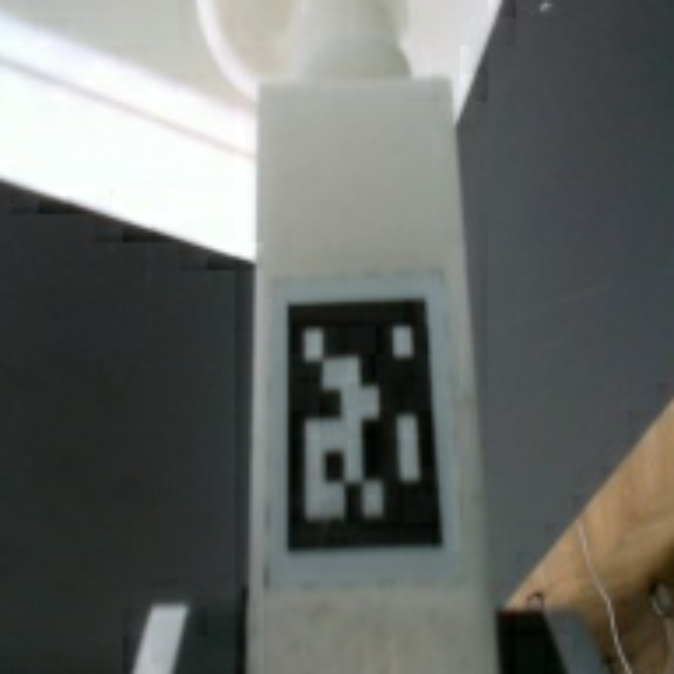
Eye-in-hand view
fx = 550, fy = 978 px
The camera sees the spot at 496,296 at a depth of 20.6 centimeters.
From where the picture was taken, the spot at 640,500 is about 190.0 centimeters away.
The camera sees the spot at 236,591 at a depth of 31.1 centimeters.
